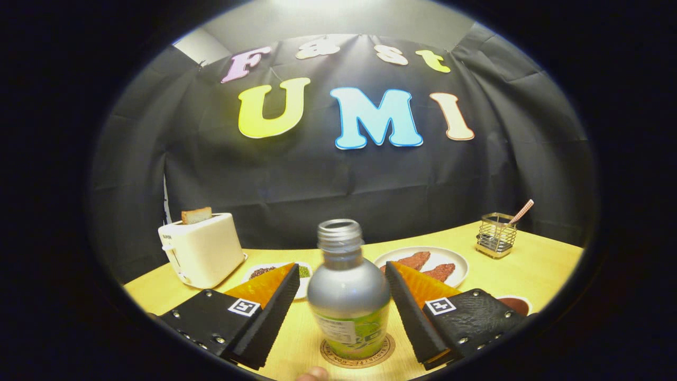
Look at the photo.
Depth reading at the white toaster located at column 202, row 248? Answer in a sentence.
The camera sees the white toaster located at column 202, row 248 at a depth of 24.8 cm.
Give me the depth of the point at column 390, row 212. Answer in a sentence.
The camera sees the point at column 390, row 212 at a depth of 56.8 cm.
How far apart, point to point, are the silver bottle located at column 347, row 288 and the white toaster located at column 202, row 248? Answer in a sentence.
The Euclidean distance from the silver bottle located at column 347, row 288 to the white toaster located at column 202, row 248 measures 32.8 cm.
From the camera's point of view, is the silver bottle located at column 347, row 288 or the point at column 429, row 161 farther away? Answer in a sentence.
Comparing the point at column 429, row 161 with the silver bottle located at column 347, row 288, the object at greater depth is the point at column 429, row 161.
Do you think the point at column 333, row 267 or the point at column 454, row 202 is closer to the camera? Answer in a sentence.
Looking at the point at column 333, row 267 and the point at column 454, row 202, what sits nearer the lens is the point at column 333, row 267.
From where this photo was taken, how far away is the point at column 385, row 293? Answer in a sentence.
The depth of the point at column 385, row 293 is 11.2 cm.
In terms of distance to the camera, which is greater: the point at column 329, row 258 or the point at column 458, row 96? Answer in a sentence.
Comparing the point at column 329, row 258 with the point at column 458, row 96, the object at greater depth is the point at column 458, row 96.
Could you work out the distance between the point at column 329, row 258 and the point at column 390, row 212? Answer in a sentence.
A string stretched from the point at column 329, row 258 to the point at column 390, row 212 would measure 48.1 cm.
